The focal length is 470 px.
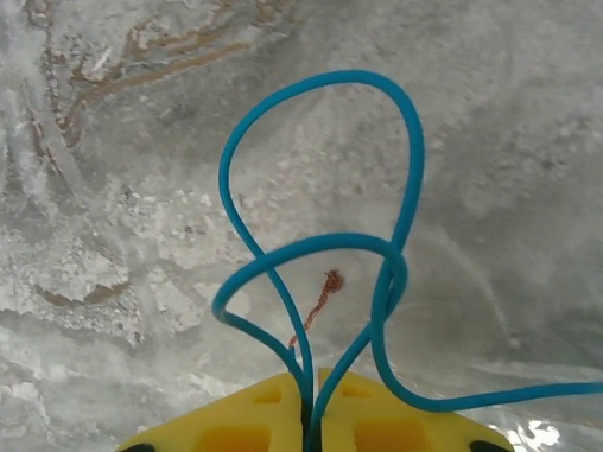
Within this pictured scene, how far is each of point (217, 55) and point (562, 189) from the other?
0.085 meters

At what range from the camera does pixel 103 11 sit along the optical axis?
0.416 ft

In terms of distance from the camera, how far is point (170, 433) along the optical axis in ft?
0.223

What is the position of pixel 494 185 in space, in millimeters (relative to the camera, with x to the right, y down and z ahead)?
(40, -8, 96)

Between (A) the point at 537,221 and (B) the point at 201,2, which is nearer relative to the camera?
(A) the point at 537,221

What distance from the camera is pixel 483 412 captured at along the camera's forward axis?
0.340 feet

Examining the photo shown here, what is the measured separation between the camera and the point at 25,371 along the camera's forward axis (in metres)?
0.161

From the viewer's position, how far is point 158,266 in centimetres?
13.2

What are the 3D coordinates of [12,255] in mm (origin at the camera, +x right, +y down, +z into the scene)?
(-96, 10, 155)

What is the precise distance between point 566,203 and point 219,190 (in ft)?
0.264

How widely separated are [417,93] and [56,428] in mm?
158

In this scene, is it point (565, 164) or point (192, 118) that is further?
point (192, 118)

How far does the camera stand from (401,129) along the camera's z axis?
0.101m

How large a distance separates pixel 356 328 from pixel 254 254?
31 millimetres

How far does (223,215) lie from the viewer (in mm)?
122

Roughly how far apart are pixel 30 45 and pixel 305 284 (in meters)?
0.111

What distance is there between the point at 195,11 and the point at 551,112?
0.087 metres

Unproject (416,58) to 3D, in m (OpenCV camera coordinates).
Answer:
(0.025, -0.036, 0.098)

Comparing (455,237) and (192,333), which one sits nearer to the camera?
(455,237)

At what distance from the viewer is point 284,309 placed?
11.9cm

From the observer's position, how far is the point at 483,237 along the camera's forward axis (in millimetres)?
98
